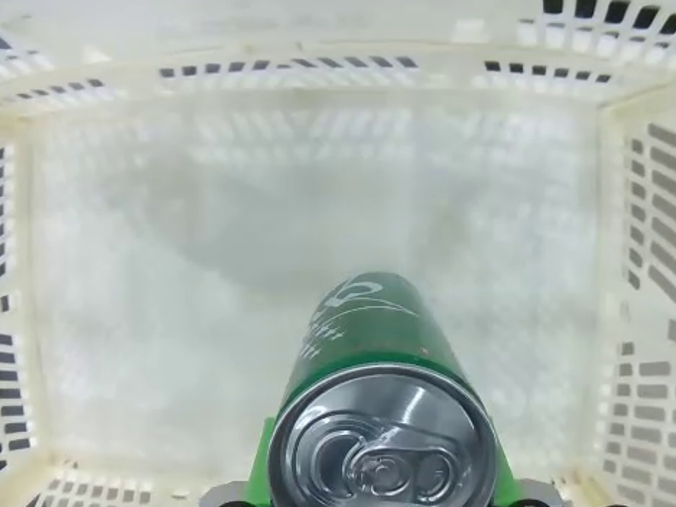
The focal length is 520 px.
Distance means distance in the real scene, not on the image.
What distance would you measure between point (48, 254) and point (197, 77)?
155mm

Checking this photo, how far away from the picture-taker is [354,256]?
29.0 cm

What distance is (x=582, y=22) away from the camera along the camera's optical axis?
0.153 meters

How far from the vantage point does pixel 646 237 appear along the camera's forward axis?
0.236m

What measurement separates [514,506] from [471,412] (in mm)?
25

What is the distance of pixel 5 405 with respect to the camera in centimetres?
26.7

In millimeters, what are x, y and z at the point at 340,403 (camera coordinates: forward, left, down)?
(103, 0, 30)

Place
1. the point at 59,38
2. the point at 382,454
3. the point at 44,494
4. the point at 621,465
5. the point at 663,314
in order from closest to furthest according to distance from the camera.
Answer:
the point at 382,454, the point at 59,38, the point at 663,314, the point at 621,465, the point at 44,494

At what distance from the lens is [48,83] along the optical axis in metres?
0.218

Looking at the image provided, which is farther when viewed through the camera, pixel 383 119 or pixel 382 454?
pixel 383 119

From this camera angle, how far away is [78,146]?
29.3 cm

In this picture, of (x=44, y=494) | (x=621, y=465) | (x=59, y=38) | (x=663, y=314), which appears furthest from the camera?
(x=44, y=494)

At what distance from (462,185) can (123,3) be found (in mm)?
201

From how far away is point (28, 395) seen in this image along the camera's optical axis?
0.292 meters

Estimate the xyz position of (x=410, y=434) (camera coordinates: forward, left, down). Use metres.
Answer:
(0.103, -0.015, 0.037)

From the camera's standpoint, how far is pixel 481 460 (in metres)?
0.102

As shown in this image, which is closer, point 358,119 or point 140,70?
point 140,70

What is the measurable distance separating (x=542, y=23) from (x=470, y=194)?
0.133 metres

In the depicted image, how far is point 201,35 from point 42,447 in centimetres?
28.4

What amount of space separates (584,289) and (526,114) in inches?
4.19

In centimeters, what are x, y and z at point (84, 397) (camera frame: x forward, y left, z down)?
(30.5, 16.6, 9.2)

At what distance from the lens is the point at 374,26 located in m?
0.176

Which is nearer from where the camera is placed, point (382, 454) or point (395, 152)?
point (382, 454)
